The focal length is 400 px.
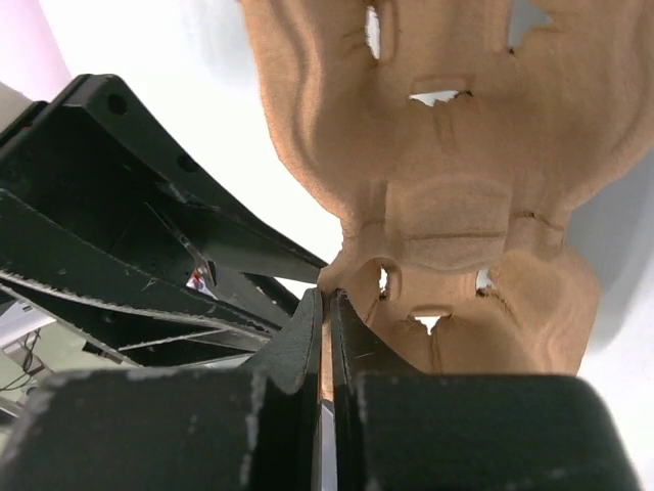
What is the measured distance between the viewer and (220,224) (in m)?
0.165

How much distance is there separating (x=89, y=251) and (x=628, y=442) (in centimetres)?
25.1

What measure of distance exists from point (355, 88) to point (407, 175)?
0.096 ft

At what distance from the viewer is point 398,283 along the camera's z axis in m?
0.154

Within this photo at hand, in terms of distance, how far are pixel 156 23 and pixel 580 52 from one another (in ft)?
1.147

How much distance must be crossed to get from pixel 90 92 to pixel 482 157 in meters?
0.130

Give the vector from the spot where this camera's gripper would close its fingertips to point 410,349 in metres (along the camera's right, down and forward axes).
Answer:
(0.033, 0.024, 0.011)

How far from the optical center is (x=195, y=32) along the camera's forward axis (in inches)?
11.85

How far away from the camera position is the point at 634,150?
10.4 centimetres

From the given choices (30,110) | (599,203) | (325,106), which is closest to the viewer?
(325,106)

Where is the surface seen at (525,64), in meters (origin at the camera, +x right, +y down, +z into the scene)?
(0.056, -0.053, 0.114)

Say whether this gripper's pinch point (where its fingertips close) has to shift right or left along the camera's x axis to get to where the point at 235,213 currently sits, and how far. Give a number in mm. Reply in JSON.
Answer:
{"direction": "left", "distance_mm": 37}

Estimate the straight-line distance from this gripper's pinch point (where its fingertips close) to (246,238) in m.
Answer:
0.045

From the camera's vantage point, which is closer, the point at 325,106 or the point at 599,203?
the point at 325,106

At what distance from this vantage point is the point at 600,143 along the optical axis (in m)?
0.106

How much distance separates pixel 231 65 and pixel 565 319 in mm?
267

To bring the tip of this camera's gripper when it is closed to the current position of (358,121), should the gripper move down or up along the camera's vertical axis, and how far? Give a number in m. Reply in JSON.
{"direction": "up", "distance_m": 0.054}

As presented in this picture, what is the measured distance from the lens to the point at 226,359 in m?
0.168

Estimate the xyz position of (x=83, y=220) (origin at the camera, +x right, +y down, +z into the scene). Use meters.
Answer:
(-0.091, -0.010, 0.144)

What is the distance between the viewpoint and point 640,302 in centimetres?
15.7

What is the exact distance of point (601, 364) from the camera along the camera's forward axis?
184 mm

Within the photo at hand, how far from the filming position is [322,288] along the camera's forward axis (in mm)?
139

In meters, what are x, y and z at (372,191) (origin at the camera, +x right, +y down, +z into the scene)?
(0.013, -0.017, 0.123)

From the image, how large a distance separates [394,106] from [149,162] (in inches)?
3.56

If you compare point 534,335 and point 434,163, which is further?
point 534,335

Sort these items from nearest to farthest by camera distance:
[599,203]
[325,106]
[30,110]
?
[325,106] → [30,110] → [599,203]

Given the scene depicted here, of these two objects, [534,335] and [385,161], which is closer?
[385,161]
